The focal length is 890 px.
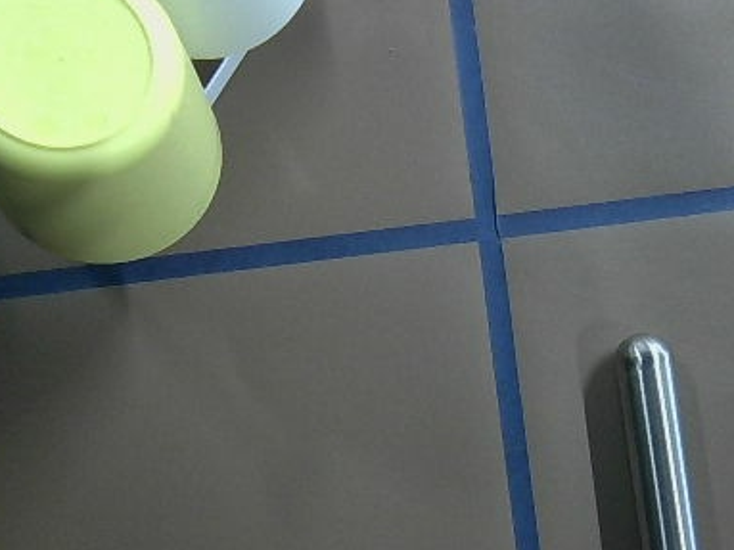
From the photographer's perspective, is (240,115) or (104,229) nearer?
(104,229)

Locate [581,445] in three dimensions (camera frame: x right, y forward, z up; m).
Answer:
(0.090, 0.365, -0.071)

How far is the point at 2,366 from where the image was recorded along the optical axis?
1.247 ft

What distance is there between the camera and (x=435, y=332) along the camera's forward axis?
1.218 feet

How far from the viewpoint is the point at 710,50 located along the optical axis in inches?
14.62

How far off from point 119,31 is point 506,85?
0.630ft

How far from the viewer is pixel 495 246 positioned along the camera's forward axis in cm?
37.3

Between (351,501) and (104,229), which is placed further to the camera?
(351,501)

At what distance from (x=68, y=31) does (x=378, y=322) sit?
0.605 ft

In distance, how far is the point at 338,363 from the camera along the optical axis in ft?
1.223

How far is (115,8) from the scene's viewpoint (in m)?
0.226

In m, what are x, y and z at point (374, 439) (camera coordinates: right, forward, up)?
(0.003, 0.370, -0.069)

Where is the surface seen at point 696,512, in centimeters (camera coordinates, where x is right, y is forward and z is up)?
(13.8, 36.1, -10.0)

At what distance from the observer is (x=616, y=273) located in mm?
369

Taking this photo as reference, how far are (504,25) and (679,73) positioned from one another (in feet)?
0.249

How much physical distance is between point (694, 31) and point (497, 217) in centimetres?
11.4

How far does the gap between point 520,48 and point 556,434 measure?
0.162 meters

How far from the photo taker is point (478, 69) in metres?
0.376

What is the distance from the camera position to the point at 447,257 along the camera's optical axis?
1.222 ft

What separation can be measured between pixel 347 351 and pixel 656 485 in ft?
0.450

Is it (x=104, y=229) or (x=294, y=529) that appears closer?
(x=104, y=229)
